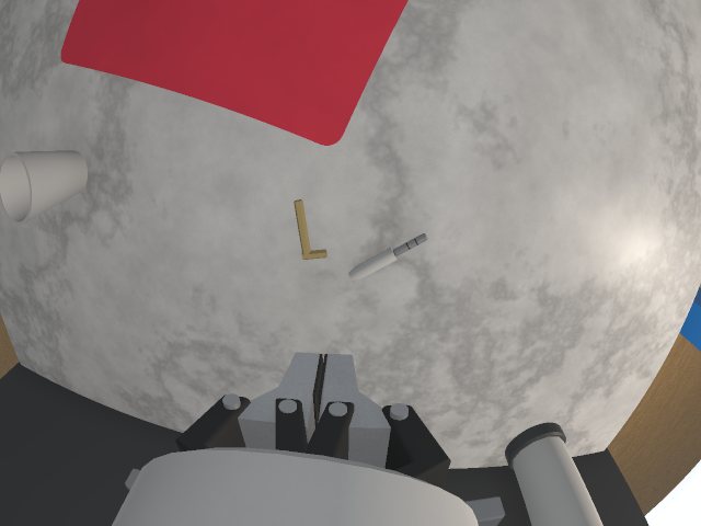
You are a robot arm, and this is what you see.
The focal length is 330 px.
(1) What distance separates the plug seen at (383, 259) from the point at (428, 139)? Tell me briefly.
Solution: 4 inches
(2) I'm checking: the plug seen at (383, 259) further than 21 inches from the camera?
Solution: nope
(3) Let me check the distance from the hex key seen at (305, 236) to the point at (619, 128). Tell me briefly.
Solution: Best guess: 12 inches.
(4) need distance the point at (176, 47) to the point at (395, 12)
Tell me briefly.
Solution: About 7 inches.
(5) the depth at the point at (104, 472)? Answer in a sentence.
Solution: I'd estimate 11 inches.
